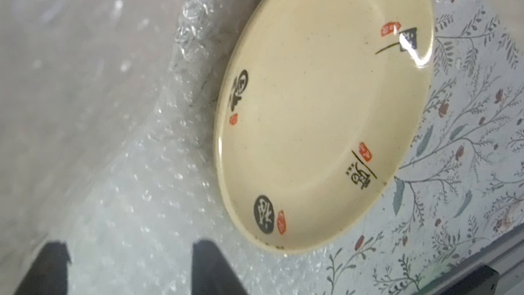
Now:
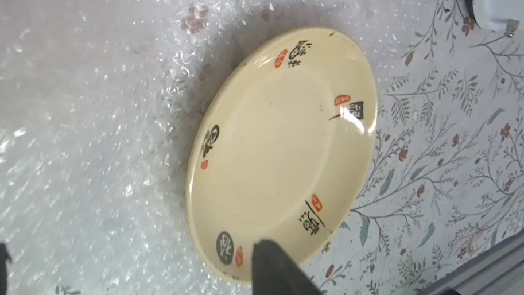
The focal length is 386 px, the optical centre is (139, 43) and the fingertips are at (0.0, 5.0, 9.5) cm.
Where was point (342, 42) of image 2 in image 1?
out of view
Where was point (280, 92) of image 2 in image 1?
[317, 24]
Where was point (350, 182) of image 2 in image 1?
[404, 125]
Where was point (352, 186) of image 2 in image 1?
[406, 131]
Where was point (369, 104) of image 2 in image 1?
[424, 31]
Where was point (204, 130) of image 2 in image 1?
[230, 77]
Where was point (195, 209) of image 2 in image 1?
[227, 173]
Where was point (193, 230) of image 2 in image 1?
[226, 197]
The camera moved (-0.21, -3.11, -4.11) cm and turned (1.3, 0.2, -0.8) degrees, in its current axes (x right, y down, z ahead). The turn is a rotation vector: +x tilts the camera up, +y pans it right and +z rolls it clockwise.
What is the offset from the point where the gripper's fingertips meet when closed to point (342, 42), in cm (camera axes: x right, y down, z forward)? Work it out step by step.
Match in image 1: out of view, so can't triangulate
Estimated depth ≈ 22.5 cm
Right of the camera = (x − centre x) × depth ÷ focal length = (342 − 139) × 22.5 ÷ 386 = 11.8 cm
Down from the camera = (y − centre y) × depth ÷ focal length = (42 − 43) × 22.5 ÷ 386 = -0.1 cm
Offset = (right, down, depth) − fingertips = (11.8, -0.1, 22.5) − (0.0, 5.0, 9.5) = (11.8, -5.1, 13.0) cm
Between the fingers? no
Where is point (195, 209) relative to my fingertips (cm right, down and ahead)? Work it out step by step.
Match in image 1: (227, 173)
Lens distortion: small, but non-square pixels can throw off triangulation
Estimated depth ≈ 20.1 cm
Right of the camera ≈ 3.0 cm
Down from the camera ≈ 8.1 cm
Offset = (right, down, depth) − fingertips = (3.0, 8.1, 20.1) − (0.0, 5.0, 9.5) = (3.0, 3.1, 10.6) cm
Between the fingers? no
